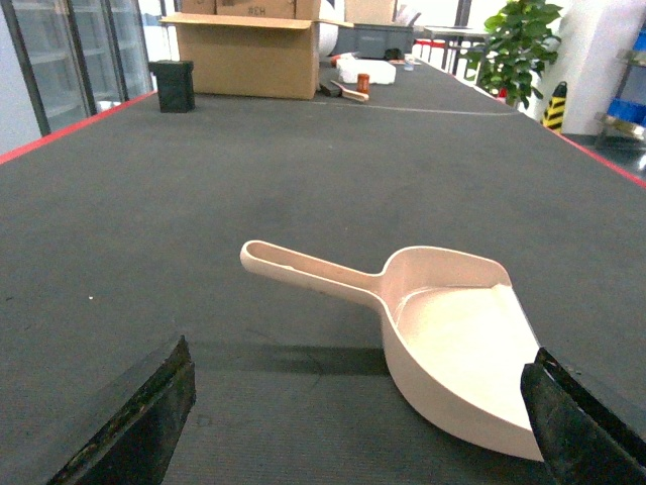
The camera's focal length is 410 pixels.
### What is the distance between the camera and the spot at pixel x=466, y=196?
roughly 73.4 cm

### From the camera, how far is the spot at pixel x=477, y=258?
roughly 47.2 cm

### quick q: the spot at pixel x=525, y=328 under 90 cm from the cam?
yes

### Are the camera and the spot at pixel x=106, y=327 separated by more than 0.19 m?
yes

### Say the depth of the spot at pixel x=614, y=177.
roughly 85.5 cm

